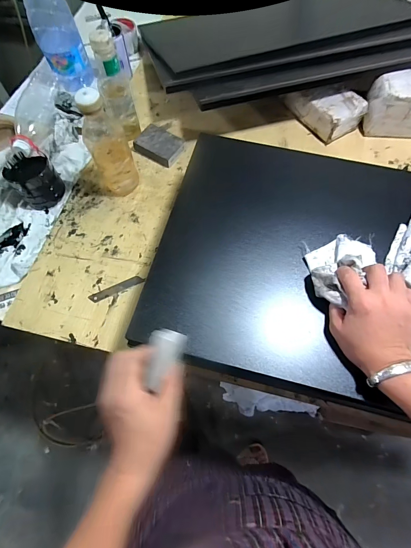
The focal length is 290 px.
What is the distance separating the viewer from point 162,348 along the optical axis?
1.138 feet

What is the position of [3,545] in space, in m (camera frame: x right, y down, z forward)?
(-0.829, 1.117, 1.204)

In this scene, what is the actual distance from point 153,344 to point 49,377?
1282mm

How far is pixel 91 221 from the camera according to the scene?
603 mm

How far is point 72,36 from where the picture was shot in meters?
0.709

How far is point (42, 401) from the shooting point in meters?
1.332

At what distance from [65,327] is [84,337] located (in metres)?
0.042

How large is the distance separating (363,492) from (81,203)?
1.449 meters

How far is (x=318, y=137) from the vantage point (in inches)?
27.70

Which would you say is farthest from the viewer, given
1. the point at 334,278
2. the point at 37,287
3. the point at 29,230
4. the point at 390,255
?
the point at 29,230

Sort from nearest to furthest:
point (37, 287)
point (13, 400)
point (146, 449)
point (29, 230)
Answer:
point (146, 449) < point (37, 287) < point (29, 230) < point (13, 400)

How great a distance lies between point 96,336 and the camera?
50.9cm

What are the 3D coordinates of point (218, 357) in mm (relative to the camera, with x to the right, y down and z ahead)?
(16, 108, 377)

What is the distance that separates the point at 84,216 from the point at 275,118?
53.1cm

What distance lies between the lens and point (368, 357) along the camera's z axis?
1.109 feet

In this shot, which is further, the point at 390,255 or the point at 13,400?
the point at 13,400

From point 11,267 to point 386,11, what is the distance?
1337mm

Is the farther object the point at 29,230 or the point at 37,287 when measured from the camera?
the point at 29,230

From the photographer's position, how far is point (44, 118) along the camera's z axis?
28.46 inches

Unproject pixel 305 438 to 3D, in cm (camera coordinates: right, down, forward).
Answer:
(42.4, 69.7, 123.8)

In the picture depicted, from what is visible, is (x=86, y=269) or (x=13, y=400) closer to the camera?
(x=86, y=269)

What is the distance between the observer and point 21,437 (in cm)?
135.0

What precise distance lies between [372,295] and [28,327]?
0.542 metres
